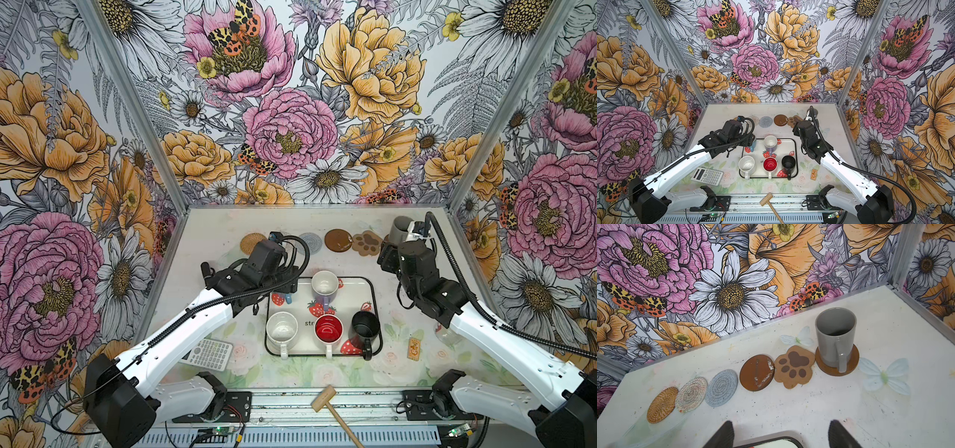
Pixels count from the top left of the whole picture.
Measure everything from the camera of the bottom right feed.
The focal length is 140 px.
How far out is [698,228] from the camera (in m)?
0.387

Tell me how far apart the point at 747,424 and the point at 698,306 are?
0.406 metres

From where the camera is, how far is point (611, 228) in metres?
0.375

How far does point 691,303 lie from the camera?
51.7 cm

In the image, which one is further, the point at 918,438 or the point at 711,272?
the point at 711,272

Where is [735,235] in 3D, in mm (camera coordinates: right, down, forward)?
(-106, -248, 402)

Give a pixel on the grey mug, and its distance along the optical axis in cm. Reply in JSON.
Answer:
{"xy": [835, 337], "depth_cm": 27.4}

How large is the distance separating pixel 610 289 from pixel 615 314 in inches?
3.80

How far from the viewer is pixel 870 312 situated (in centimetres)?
44.0

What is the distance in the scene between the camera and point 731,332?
626 millimetres

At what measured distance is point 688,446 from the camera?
35.7 centimetres

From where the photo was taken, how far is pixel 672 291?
48.3 cm

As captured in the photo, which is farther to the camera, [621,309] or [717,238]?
[621,309]

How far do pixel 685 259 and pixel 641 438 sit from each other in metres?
0.504

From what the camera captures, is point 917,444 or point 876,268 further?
point 876,268

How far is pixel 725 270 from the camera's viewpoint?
458 mm

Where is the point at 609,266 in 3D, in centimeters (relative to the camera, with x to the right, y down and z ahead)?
(-45.3, -17.7, 42.4)

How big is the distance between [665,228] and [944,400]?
0.707m
